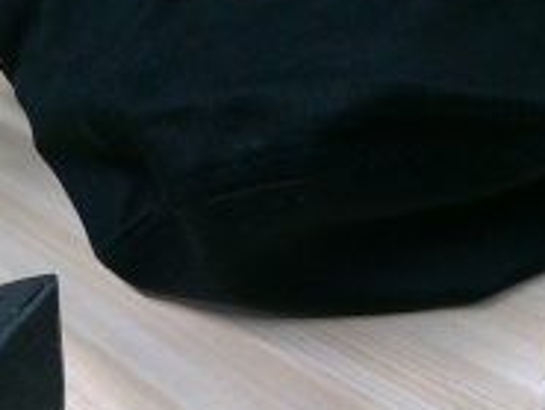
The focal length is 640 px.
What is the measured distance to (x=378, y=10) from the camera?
146mm

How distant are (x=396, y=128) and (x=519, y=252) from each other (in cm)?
6.4

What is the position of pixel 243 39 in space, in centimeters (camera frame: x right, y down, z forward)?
(-0.7, -3.8, 15.1)

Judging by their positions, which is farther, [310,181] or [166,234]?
[166,234]

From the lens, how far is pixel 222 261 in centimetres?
16.6

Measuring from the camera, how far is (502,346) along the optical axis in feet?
0.55

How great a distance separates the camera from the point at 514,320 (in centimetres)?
17.4

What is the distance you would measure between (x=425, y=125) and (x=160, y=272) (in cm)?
8.7

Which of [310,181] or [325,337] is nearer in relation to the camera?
[310,181]

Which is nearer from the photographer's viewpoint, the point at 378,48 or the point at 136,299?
the point at 378,48

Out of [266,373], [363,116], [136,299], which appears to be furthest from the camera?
[136,299]

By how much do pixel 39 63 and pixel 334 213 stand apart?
0.315 ft

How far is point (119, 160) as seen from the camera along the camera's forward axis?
17.5cm

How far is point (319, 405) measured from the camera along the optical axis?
0.522 ft

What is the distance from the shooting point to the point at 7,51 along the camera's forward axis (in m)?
0.19

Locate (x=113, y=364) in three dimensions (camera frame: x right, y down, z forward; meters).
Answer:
(-0.045, 0.045, 0.175)

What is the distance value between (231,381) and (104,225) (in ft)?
0.20

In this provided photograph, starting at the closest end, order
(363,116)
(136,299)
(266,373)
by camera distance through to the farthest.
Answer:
(363,116) < (266,373) < (136,299)

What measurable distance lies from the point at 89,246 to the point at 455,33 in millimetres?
134

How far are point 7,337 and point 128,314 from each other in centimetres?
12.6

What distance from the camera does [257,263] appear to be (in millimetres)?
167

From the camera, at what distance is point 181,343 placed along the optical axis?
0.586ft

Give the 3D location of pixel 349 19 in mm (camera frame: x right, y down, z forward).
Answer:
(17, -41, 147)
